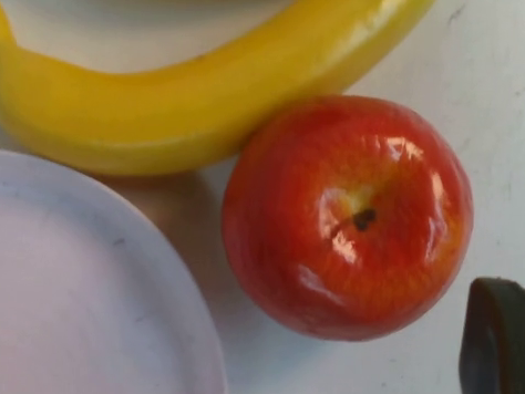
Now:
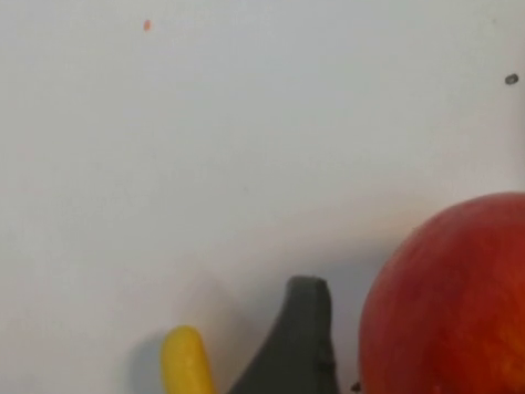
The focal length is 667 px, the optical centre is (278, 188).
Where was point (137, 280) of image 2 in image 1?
out of view
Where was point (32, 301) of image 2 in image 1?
out of view
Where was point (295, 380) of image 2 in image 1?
on the gripper
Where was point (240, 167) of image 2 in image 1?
out of view
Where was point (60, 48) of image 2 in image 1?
out of view
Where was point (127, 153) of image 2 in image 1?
out of view
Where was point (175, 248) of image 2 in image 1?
out of view
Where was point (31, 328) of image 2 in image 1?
out of view
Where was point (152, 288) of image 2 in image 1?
out of view
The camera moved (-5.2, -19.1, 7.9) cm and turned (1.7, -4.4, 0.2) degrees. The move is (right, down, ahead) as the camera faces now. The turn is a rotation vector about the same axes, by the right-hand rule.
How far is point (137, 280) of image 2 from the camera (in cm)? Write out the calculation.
In image 1: out of view, so can't triangulate
Depth ≈ 21.2 cm
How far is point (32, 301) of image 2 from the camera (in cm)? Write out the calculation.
In image 1: out of view, so can't triangulate
Depth ≈ 21.1 cm
